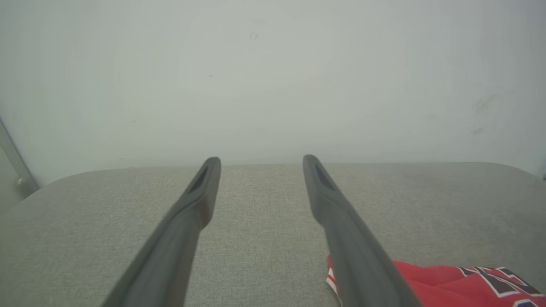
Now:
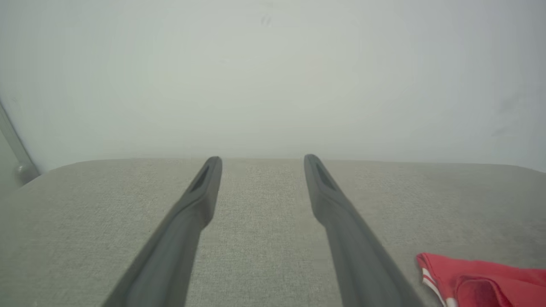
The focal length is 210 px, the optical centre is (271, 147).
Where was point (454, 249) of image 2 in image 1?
[424, 238]
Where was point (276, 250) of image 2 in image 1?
[265, 245]
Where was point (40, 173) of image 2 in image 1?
[39, 186]
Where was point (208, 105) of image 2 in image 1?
[201, 115]
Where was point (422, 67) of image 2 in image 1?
[400, 74]
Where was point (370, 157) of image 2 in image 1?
[356, 158]
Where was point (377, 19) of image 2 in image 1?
[356, 32]
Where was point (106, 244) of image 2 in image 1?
[112, 246]
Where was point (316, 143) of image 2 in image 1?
[305, 147]
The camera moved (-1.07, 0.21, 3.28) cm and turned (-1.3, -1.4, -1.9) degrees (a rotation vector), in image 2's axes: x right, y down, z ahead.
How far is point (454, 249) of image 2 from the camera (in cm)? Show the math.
Same point in image 1: (424, 238)
Lens distortion: too large to triangulate
Depth: about 23.8 cm
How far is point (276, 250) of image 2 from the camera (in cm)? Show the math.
Same point in image 1: (265, 245)
Lens distortion: small
Corrected for the turn = (265, 245) rotated by (1.3, 1.4, 1.9) degrees = (267, 239)
Disparity in y = 239 - 250 = -11 px
Pixels from centre = 239 - 147 = 92 px
Depth = (focal length * move down - pixels from centre * move ahead) / disparity = (210 * 0.21 - 92 * 3.28) / (-11) = (44.1 - 301.76) / (-11) = -257.66 / (-11) = 23.4 cm
